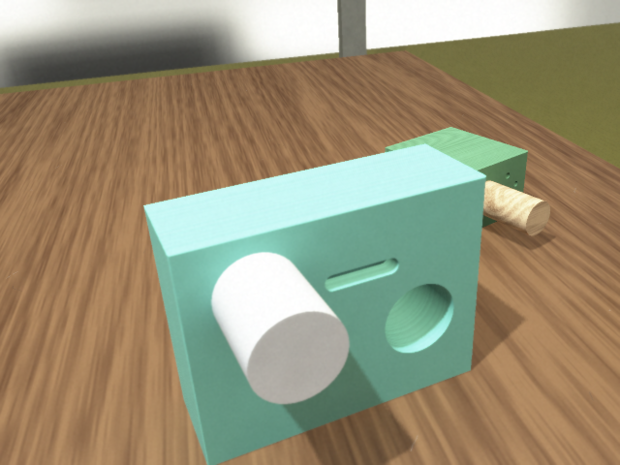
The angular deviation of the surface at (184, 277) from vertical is 0°.
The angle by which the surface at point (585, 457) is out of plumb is 90°.
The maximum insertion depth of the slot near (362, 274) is 10 millimetres.
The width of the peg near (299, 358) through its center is 38 millimetres.
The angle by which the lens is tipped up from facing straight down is 62°.
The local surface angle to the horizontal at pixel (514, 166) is 90°.
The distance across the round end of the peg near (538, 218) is 25 millimetres.
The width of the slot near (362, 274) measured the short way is 8 millimetres.
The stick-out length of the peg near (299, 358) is 45 millimetres.
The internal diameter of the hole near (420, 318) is 38 millimetres.
